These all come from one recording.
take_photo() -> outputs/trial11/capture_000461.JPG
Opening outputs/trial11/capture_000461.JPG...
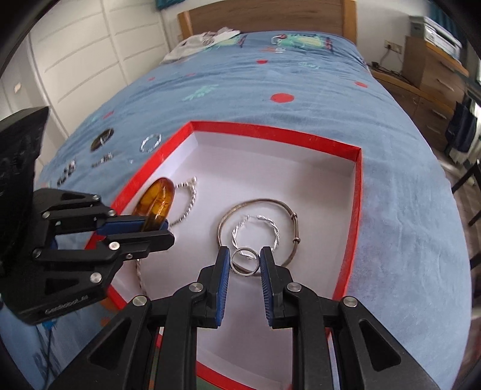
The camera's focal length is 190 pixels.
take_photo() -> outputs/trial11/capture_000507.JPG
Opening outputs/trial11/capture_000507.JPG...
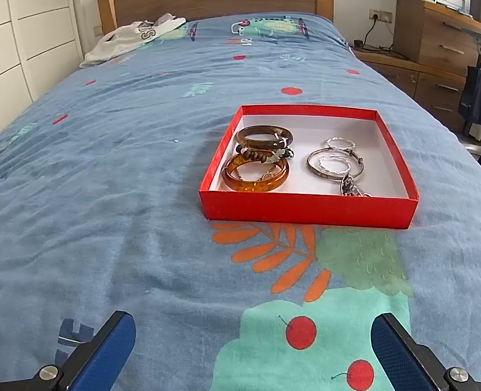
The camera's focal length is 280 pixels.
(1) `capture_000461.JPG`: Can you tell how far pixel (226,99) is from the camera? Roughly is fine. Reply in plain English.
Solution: Somewhere near 32 cm.
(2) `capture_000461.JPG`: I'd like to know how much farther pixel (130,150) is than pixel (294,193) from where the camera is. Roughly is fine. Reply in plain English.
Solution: 9 cm farther.
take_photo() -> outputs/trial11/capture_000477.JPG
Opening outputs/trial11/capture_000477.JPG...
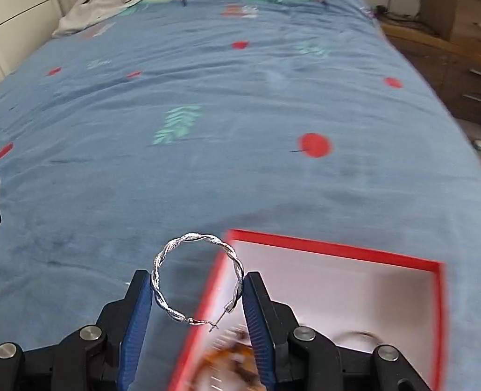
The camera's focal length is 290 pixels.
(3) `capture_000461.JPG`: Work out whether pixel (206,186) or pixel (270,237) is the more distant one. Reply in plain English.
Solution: It's pixel (206,186).
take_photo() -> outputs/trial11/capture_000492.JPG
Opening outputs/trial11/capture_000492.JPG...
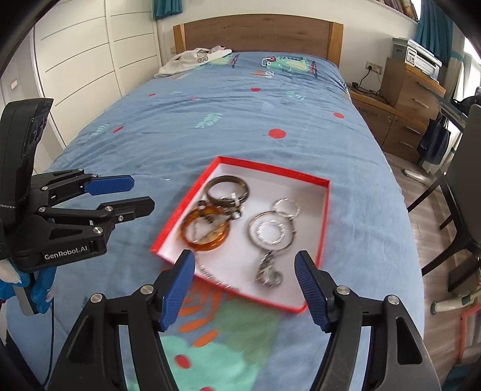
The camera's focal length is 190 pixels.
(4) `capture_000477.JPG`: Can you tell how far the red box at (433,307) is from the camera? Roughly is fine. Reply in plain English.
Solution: I'd say 20 cm.
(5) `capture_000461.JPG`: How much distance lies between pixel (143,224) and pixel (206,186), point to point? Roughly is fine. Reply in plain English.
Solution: Just about 8 cm.
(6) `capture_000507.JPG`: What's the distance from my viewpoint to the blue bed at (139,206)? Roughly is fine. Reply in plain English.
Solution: Looks like 28 cm.
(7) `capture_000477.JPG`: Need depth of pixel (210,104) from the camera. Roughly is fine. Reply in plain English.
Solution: Approximately 45 cm.
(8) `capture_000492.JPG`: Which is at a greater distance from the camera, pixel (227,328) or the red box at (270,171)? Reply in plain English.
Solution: The red box at (270,171).
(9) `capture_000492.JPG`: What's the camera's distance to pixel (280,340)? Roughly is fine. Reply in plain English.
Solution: Approximately 17 cm.
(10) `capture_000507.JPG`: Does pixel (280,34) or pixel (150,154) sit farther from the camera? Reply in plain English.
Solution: The more distant is pixel (280,34).
